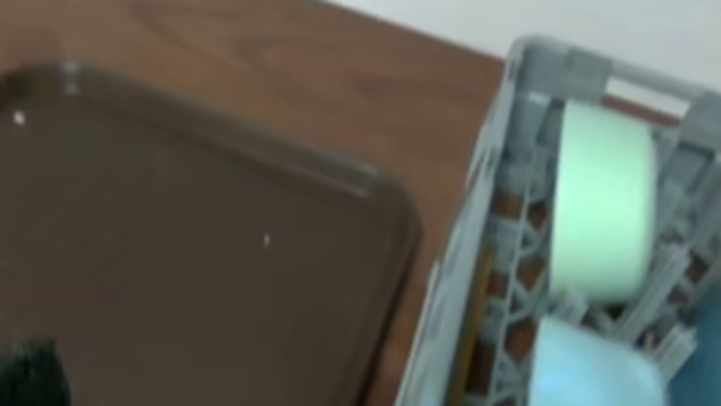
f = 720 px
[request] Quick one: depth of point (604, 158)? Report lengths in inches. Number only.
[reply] 13.8
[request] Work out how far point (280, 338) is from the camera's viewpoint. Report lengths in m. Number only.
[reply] 0.396
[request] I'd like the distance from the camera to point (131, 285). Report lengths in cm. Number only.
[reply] 40.5
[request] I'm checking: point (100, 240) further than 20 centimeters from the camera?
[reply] Yes
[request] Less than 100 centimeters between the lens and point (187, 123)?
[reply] Yes
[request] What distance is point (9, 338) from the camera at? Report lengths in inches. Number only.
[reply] 14.7
